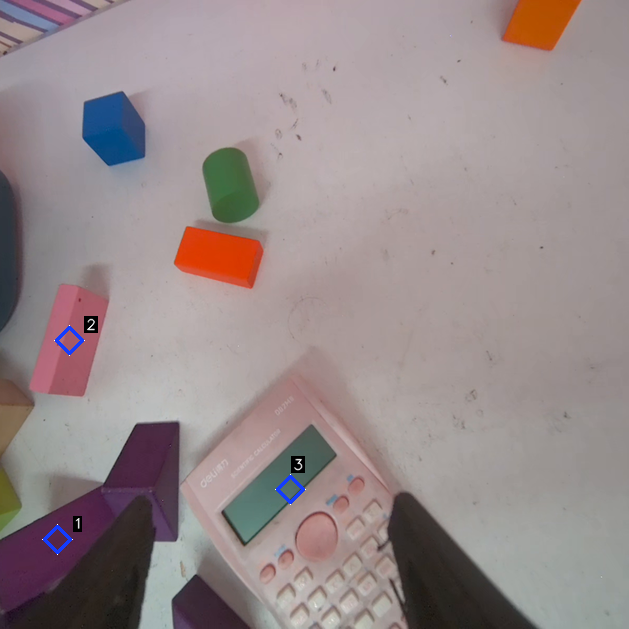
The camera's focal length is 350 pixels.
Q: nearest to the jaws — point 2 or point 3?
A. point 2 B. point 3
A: B
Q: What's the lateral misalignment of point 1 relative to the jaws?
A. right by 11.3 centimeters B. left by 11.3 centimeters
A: B
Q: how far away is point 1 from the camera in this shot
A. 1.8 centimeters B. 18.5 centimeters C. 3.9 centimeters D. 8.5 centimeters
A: B
